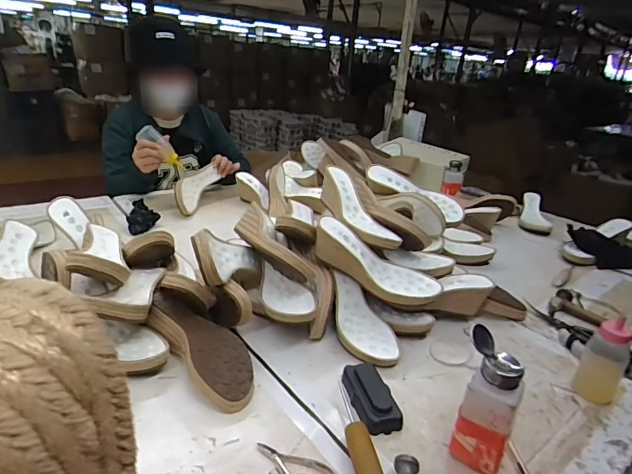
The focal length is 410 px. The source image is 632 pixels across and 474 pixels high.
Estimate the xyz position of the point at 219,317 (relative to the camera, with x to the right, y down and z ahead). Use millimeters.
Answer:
(-155, 129, 665)

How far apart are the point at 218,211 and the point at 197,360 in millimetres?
702

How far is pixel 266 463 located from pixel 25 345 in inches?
16.24

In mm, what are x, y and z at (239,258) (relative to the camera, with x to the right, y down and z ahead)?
(-127, 35, 684)

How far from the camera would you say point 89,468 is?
0.113 metres

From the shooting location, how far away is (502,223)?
1.201 meters

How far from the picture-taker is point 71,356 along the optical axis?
108mm

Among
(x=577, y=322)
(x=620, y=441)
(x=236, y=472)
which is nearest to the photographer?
(x=236, y=472)

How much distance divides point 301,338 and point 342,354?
0.251 ft

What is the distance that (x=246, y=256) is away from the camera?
712 mm

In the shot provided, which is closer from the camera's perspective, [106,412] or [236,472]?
[106,412]

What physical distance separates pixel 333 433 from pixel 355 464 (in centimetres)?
5.5

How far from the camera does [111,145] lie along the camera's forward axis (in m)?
1.276

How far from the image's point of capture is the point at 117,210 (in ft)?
3.639

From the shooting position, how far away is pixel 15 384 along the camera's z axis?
98mm

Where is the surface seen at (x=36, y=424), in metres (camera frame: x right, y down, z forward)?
(-0.068, 0.045, 0.100)

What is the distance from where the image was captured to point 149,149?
1.078 metres

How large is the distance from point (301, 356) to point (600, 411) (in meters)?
0.424

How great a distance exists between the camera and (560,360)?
66.4 cm

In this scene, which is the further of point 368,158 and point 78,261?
point 368,158

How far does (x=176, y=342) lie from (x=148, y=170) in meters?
0.662

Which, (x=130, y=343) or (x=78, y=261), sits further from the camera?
(x=130, y=343)

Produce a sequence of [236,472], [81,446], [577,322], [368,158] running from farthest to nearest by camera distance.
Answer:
[368,158] > [577,322] > [236,472] > [81,446]
